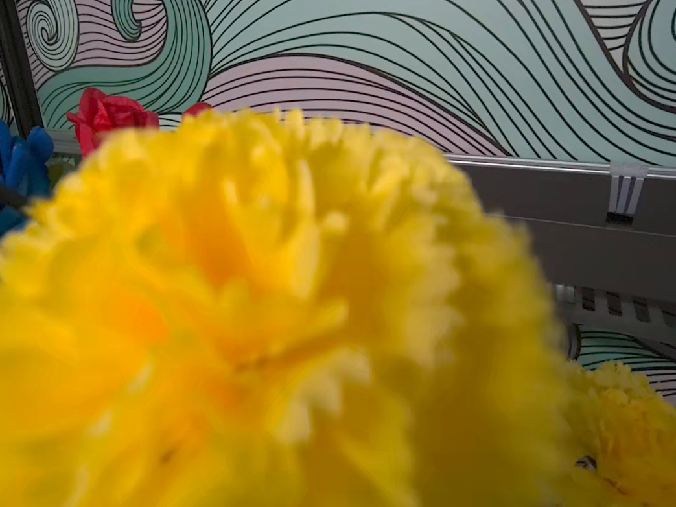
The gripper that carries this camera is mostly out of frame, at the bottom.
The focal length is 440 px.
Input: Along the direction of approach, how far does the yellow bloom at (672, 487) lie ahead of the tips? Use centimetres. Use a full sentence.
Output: Along the gripper's pointing direction, the yellow bloom at (672, 487) lies ahead of the fingertips by 2.5 cm.
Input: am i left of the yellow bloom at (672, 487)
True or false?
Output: True
